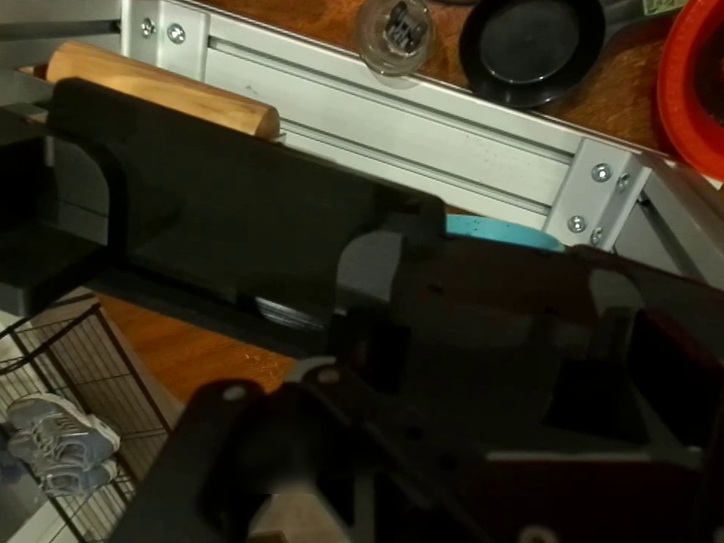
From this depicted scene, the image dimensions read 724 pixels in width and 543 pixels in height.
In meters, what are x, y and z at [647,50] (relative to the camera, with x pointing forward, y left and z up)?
(0.371, -0.197, 0.153)

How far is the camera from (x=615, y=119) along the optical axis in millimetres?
394

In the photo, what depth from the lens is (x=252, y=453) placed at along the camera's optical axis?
11.0 centimetres

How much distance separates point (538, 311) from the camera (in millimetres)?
141

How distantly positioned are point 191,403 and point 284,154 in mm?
96

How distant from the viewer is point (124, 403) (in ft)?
5.255

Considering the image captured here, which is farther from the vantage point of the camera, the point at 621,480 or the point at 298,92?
the point at 298,92

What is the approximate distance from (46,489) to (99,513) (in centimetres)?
36.0

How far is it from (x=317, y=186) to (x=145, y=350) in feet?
1.559

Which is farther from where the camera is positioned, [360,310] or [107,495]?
[107,495]

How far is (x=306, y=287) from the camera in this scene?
198 millimetres

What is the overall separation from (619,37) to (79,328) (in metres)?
1.509

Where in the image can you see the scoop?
(502, 229)

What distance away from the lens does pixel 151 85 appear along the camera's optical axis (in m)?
0.290

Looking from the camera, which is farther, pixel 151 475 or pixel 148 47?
pixel 148 47

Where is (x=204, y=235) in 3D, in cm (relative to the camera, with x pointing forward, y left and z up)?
(20.0, 5.5, 1.3)

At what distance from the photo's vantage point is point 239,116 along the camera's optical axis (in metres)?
0.285

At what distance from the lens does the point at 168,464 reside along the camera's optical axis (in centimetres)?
9.3
